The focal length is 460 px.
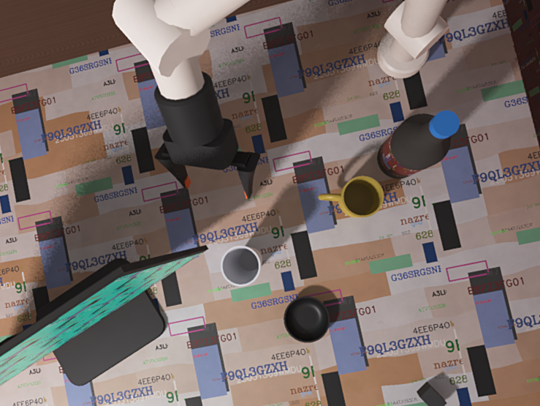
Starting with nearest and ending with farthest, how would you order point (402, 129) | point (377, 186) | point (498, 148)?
point (402, 129) → point (377, 186) → point (498, 148)

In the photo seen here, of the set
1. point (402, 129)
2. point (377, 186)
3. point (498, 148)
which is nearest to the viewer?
point (402, 129)

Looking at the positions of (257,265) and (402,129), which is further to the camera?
(257,265)

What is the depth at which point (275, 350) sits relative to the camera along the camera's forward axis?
33.01 inches

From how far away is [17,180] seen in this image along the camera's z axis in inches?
35.41

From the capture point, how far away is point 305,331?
0.83m

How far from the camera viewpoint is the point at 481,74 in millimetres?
820

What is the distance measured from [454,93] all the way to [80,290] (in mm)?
784

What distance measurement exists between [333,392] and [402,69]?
1.923 feet

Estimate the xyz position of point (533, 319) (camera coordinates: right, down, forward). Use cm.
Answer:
(45.6, 20.1, 79.8)

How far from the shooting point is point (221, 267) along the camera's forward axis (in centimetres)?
74.1

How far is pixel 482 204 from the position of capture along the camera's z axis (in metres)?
0.81

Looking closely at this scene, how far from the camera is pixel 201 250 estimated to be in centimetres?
71.5

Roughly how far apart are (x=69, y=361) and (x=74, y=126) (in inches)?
17.76

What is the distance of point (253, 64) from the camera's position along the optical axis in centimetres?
86.1

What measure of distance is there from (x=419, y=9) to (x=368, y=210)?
35.9 cm

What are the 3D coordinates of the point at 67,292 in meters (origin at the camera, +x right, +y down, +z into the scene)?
(-0.389, 0.171, 0.871)

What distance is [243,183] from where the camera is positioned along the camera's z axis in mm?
588

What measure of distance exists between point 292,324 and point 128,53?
23.79 inches

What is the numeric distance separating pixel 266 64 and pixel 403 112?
269 mm

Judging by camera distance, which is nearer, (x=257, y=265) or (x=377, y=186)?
(x=377, y=186)

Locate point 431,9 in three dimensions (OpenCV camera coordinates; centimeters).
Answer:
(20.1, -24.0, 57.1)
